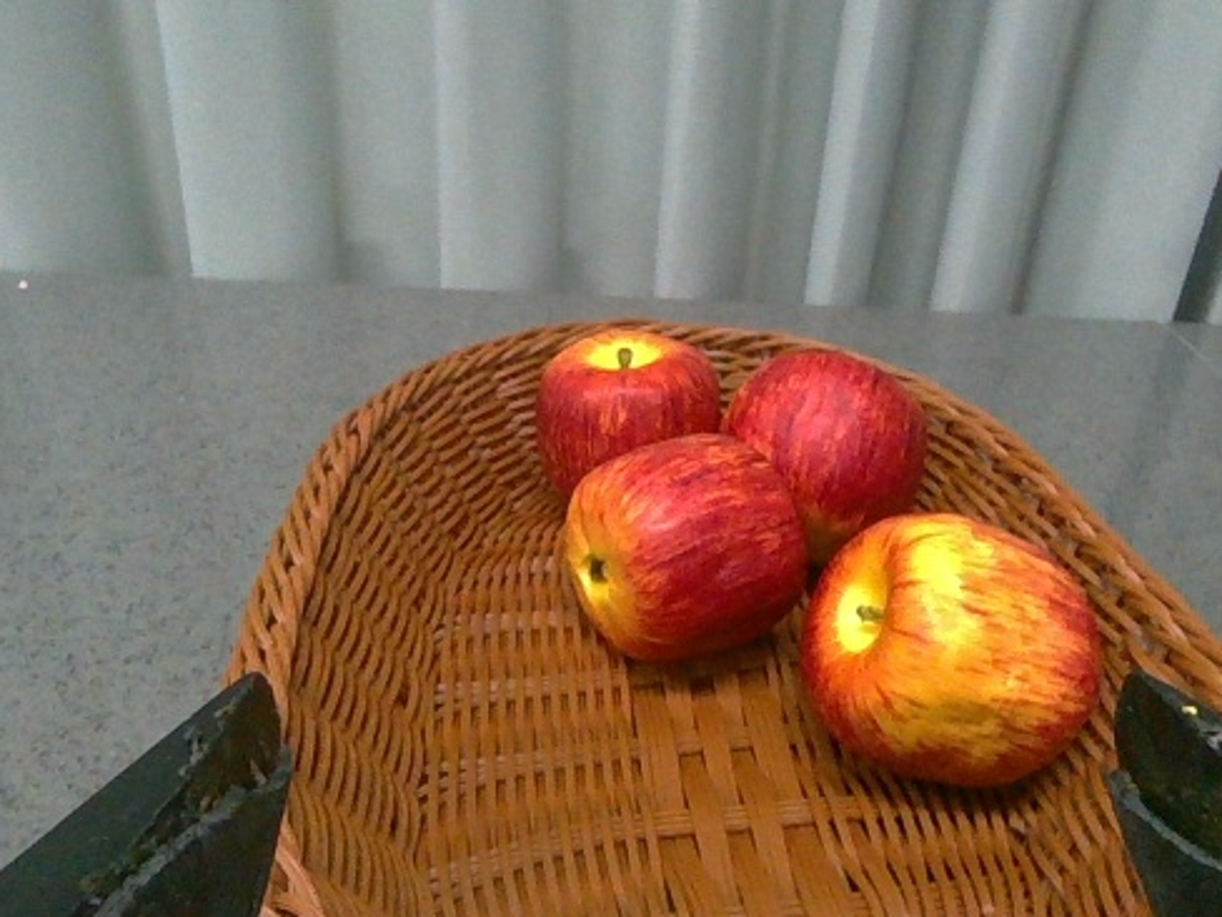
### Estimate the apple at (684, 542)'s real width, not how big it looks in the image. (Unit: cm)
Approximately 7.1 centimetres.

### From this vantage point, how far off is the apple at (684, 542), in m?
Approximately 0.276 metres.

